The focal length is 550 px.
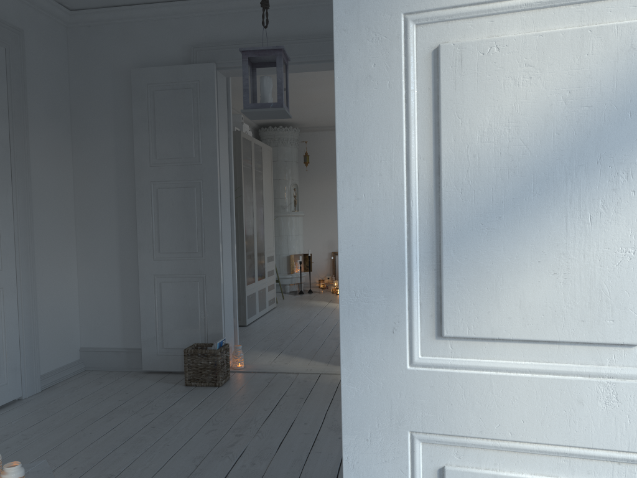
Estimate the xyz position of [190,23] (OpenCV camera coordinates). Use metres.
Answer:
(-0.98, -1.72, 4.20)

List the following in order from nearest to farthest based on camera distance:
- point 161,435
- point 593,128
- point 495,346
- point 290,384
point 593,128 < point 495,346 < point 161,435 < point 290,384

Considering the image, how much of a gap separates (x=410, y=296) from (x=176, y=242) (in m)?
3.49

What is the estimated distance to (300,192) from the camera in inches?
386

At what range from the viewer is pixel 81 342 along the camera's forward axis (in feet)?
14.7

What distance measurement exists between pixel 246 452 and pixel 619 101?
2.44m

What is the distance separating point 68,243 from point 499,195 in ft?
13.5

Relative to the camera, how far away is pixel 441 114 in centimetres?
92

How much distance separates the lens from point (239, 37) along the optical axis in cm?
414

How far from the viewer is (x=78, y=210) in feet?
14.5

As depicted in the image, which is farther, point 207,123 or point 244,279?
point 244,279

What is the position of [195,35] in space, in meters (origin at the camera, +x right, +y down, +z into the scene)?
(-0.94, -1.62, 4.19)

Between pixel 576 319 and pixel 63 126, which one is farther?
pixel 63 126

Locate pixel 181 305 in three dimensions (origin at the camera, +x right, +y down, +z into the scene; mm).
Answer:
(-1047, 430, 4230)

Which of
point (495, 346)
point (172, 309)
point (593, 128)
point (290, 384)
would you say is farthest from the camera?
point (172, 309)

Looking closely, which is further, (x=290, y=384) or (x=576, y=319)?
(x=290, y=384)

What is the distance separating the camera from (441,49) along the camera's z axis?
92 cm

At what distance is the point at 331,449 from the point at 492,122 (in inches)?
88.5

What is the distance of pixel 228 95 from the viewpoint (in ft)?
14.6

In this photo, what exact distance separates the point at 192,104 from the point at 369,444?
3615 millimetres

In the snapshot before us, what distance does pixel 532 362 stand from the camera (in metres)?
0.90

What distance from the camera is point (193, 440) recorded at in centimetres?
294

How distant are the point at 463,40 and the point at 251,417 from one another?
9.08ft
